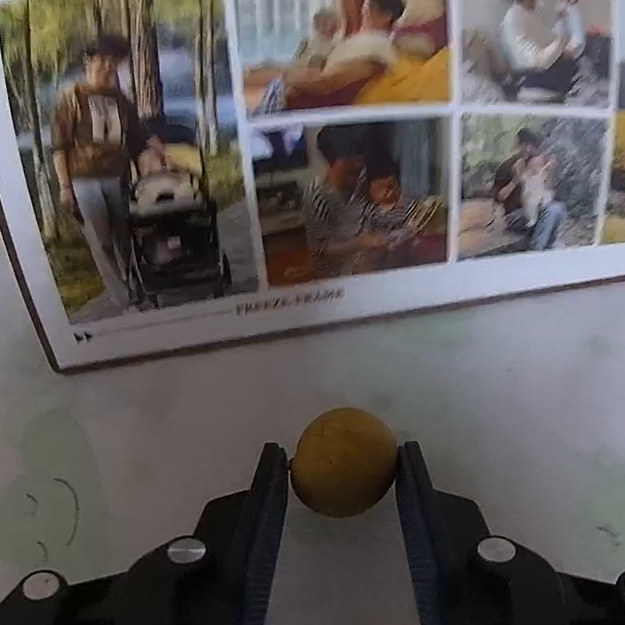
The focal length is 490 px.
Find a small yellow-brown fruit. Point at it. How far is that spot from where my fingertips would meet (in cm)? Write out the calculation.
Where the fingertips would meet: pixel (340, 460), depth ~ 13.1 cm
Small yellow-brown fruit: pixel (344, 462), depth ~ 11.2 cm
Forward = object depth - fingertip depth = 11.2 - 13.1 = -1.9 cm
Right of the fingertips ~ 0.1 cm
Down from the fingertips ~ -0.4 cm
Straight-line distance = sqrt(forward**2 + right**2 + down**2) = sqrt((-1.9)**2 + 0.1**2 + (-0.4)**2) = 1.9 cm
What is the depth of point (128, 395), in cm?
15.3
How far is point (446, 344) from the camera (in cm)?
16.8
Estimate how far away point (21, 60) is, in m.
0.10
